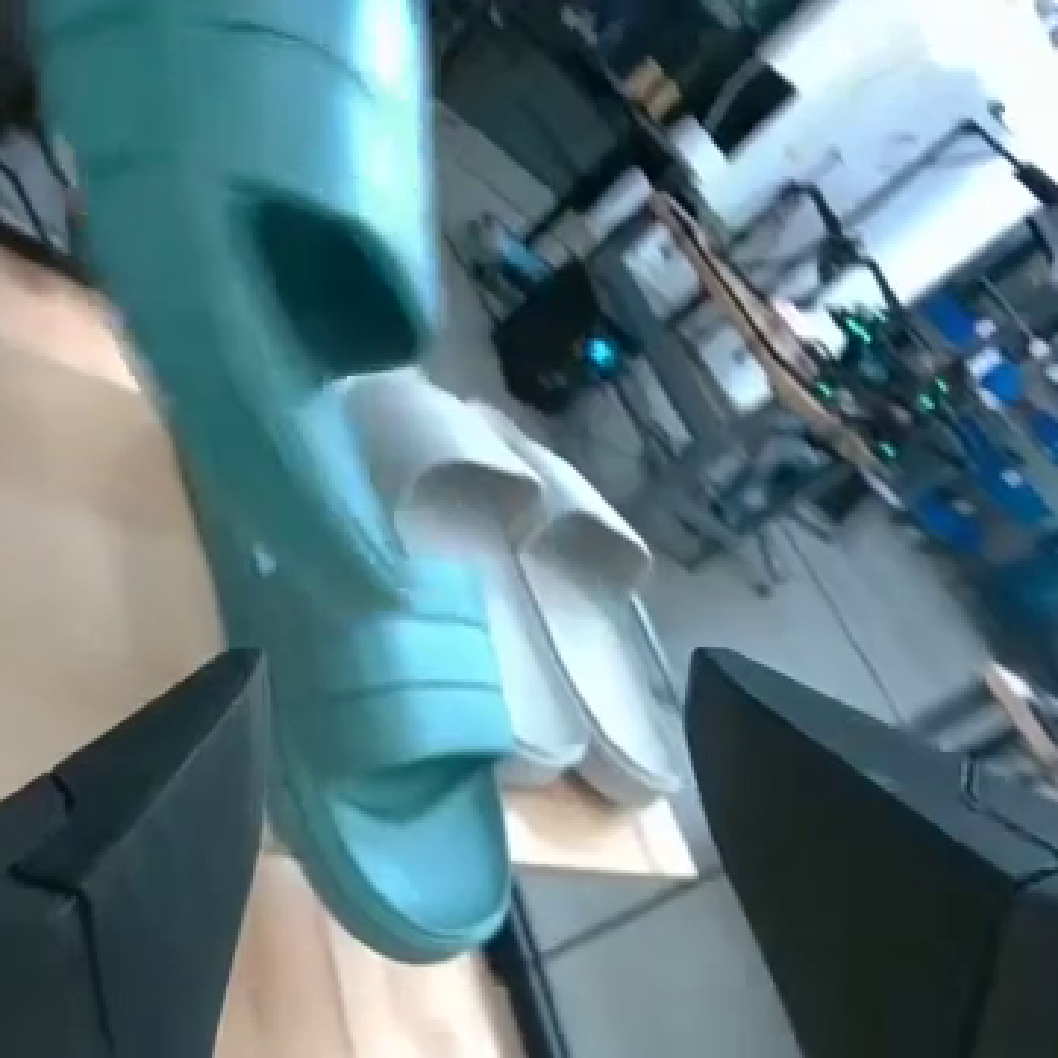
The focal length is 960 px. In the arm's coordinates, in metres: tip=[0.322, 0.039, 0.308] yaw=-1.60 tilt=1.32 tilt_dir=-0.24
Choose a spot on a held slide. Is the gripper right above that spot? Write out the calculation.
Held slide: at (248, 268)
Going straight down, the gripper lands: left of the picture
Error right in the picture ~ -0.041 m, ignoring height (the point only appears right of the landing spot because of the viewpoint)
Error up in the picture ~ 0.064 m
Picture right, in the arm's axes = (cos(yaw), sin(yaw)) = (cos(-1.60), sin(-1.60)) = (-0.029, -1.000)
Picture up, in the arm's axes = (-sin(yaw), cos(yaw)) = (1.000, -0.029)
Move = error right * picture right + error up * picture up = -0.041 * (-0.029, -1.000) + 0.064 * (1.000, -0.029) = (0.065, 0.039) m
Goal = tip + move = (0.322, 0.039) + (0.065, 0.039) = (0.387, 0.078) m
Length of the move = sqrt(0.065**2 + 0.039**2) = 0.076 m
Lined up (within 0.02 m)? 0.076 >= 0.02, so no
